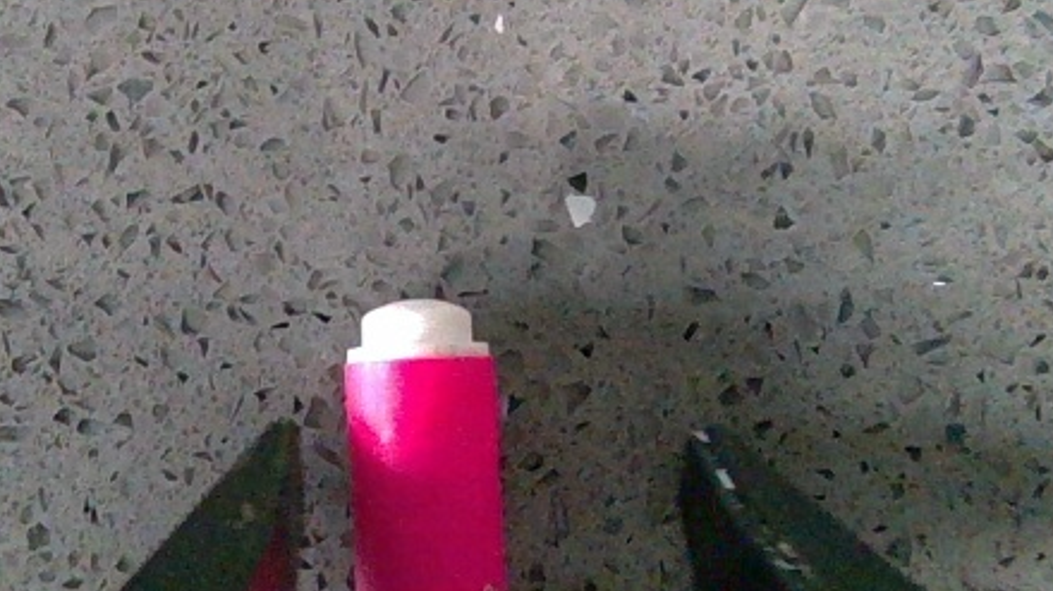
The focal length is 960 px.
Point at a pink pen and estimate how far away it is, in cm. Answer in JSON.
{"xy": [424, 410], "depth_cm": 9.3}
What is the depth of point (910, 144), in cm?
10.5
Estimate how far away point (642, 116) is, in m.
0.108
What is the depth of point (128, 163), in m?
0.113
